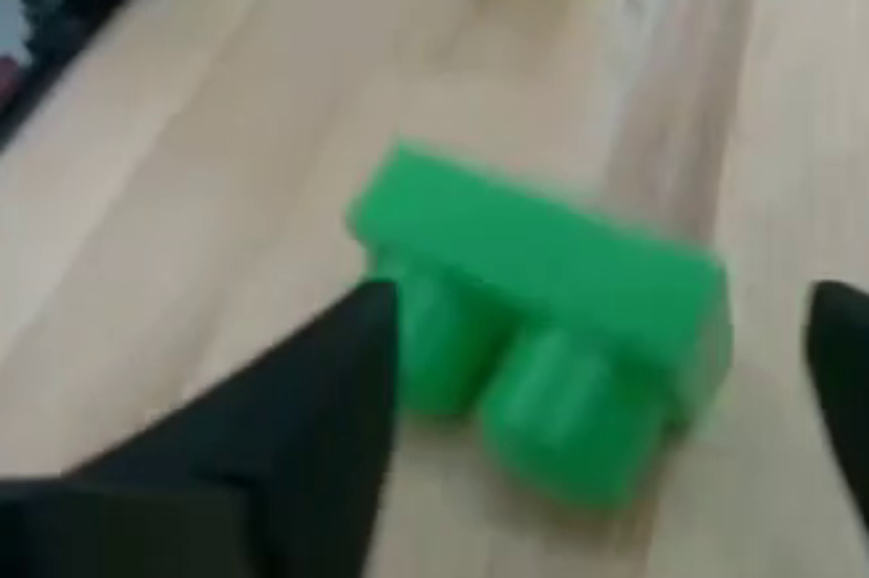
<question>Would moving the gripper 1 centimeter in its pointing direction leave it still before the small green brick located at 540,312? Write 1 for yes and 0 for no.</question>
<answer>1</answer>
